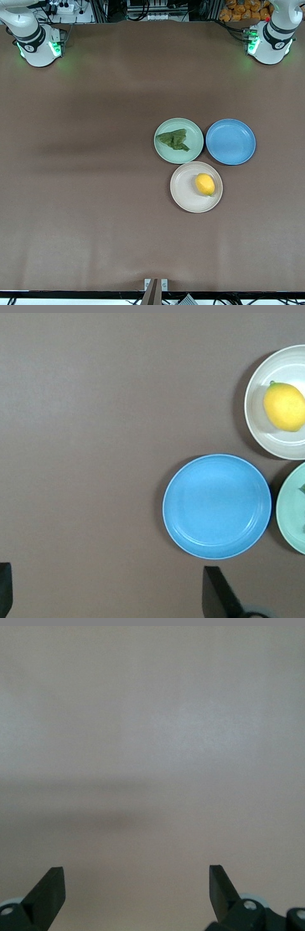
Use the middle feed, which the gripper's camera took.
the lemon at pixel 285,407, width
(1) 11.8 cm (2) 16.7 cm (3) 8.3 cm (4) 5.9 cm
3

